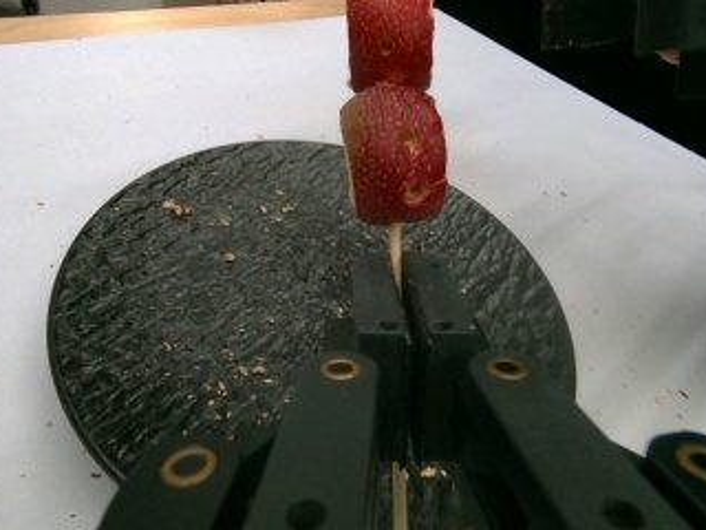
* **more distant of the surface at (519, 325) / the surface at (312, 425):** surface at (519, 325)
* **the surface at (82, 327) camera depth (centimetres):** 16.4
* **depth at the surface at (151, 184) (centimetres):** 22.1
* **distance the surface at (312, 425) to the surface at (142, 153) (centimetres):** 25.2
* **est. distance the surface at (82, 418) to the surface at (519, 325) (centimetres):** 17.1
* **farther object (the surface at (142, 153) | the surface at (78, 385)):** surface at (142, 153)
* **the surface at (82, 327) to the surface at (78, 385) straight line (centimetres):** 2.3
